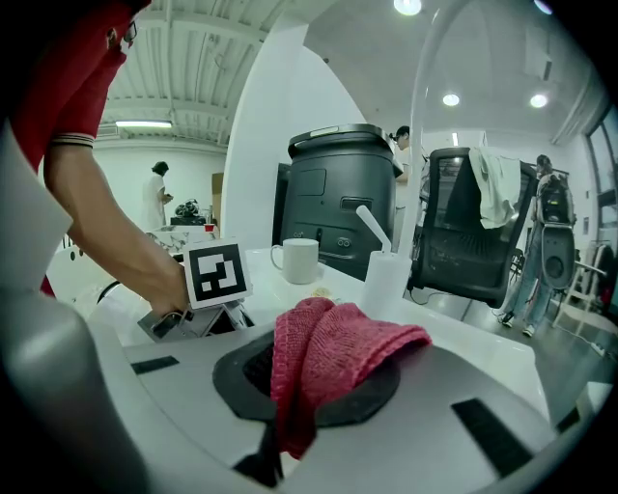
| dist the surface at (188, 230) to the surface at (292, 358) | 109.1 centimetres. |
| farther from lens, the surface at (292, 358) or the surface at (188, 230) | The surface at (188, 230). |
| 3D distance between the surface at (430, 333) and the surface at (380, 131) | 66.5 centimetres. |
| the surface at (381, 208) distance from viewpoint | 53.9 centimetres. |
